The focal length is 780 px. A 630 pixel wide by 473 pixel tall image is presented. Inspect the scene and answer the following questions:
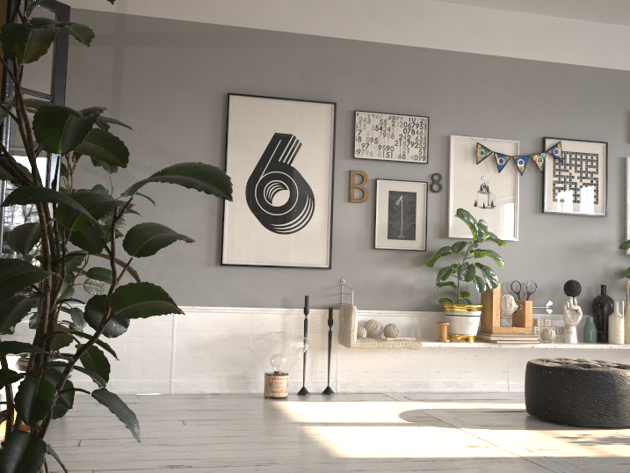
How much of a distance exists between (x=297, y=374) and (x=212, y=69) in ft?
7.46

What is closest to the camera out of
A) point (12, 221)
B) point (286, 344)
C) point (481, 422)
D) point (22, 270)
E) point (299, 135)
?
point (22, 270)

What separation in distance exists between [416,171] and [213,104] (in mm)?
1607

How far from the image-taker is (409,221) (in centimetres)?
585

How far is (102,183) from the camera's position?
534 centimetres

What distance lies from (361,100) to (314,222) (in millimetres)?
1001

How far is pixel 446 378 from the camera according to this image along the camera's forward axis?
588 centimetres

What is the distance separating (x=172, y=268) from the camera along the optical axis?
543cm

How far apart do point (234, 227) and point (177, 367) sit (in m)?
1.05

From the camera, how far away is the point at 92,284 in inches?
189

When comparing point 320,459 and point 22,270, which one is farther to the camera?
point 320,459

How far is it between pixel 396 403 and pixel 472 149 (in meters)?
2.06

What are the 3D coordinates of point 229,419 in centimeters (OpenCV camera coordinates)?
(-48, 104, 445)

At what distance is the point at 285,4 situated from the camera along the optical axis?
5717mm

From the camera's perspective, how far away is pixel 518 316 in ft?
19.3

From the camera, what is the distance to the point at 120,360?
209 inches

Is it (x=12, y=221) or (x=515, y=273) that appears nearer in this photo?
(x=12, y=221)

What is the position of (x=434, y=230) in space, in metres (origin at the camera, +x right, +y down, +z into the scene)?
(0.91, -0.04, 5.92)

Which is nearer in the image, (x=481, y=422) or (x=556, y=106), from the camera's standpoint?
(x=481, y=422)

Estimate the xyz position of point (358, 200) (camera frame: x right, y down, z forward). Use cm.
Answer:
(33, -27, 577)

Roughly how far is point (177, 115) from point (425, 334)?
2437 mm

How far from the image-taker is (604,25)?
6370 mm

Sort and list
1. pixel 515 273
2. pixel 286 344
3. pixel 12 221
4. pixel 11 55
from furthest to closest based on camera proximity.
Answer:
pixel 515 273, pixel 286 344, pixel 12 221, pixel 11 55
